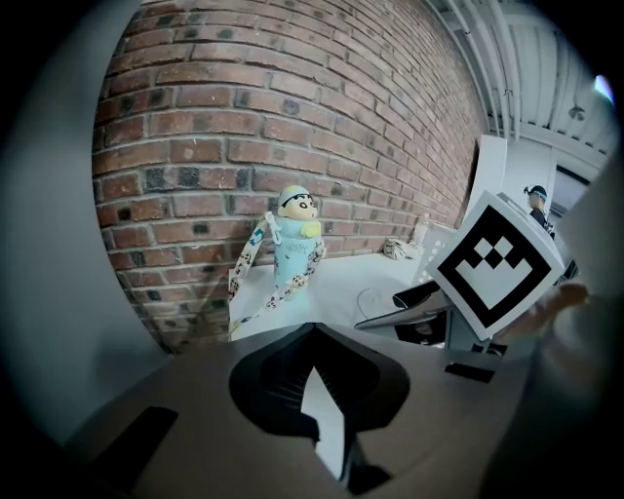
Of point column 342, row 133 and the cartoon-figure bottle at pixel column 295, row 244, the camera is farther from point column 342, row 133.
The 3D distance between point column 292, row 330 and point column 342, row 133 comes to 45.3 cm.
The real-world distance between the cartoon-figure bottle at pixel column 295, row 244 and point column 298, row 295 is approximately 11.9 cm.
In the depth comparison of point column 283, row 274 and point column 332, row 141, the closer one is point column 283, row 274.
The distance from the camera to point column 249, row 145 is 26.0 cm.
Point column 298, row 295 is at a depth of 29.9 cm.
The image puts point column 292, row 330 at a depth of 9.6 cm.
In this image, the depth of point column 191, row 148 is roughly 21.0 cm.
